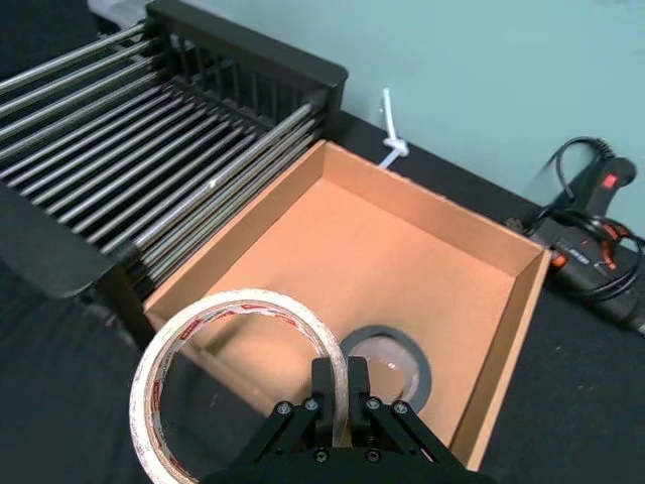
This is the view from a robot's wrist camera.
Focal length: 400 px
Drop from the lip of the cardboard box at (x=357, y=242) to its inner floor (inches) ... 1.5
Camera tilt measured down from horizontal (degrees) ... 51
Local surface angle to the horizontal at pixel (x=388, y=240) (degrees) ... 1
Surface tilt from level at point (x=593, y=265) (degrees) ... 27
